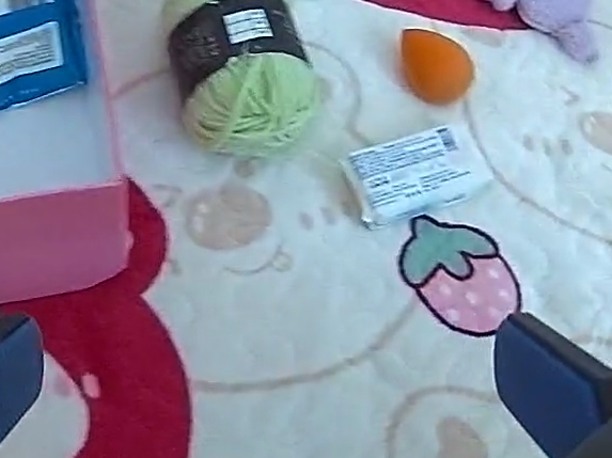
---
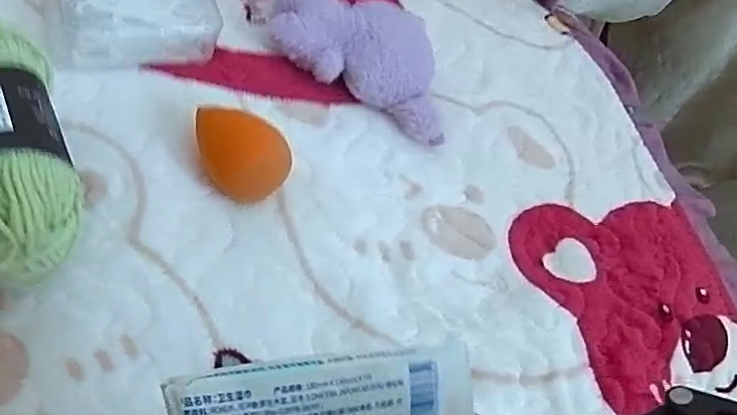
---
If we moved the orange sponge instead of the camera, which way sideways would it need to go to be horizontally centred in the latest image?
Right.
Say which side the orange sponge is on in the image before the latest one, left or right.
Right.
